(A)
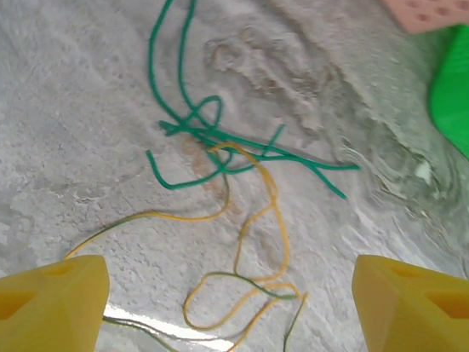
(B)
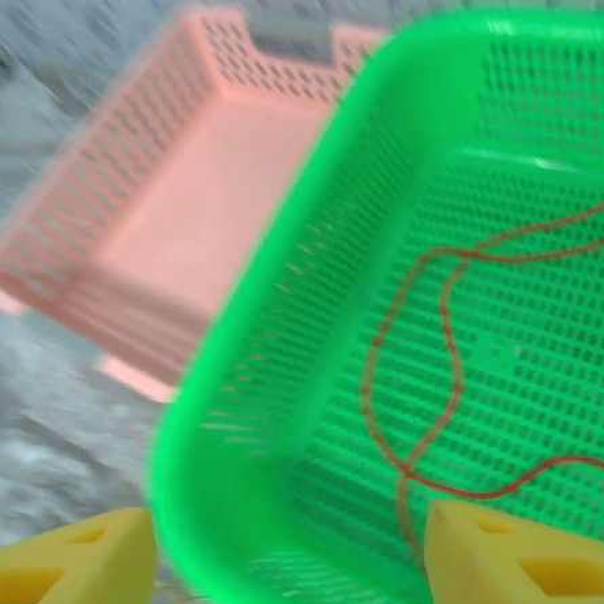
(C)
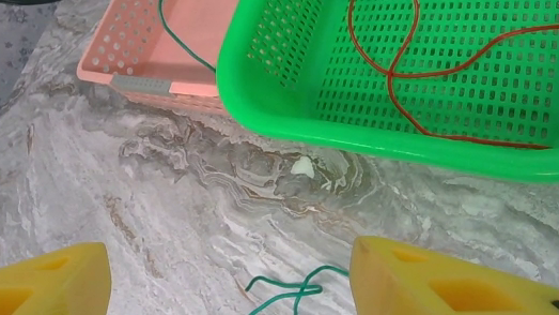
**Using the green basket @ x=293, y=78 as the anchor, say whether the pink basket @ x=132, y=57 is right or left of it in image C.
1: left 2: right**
1

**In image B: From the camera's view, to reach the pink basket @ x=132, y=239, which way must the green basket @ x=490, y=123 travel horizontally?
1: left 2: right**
1

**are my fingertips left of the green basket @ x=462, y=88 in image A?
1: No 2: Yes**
2

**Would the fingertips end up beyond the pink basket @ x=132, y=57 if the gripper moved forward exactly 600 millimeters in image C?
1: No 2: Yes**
2

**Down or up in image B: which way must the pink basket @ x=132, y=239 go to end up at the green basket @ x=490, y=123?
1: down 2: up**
2

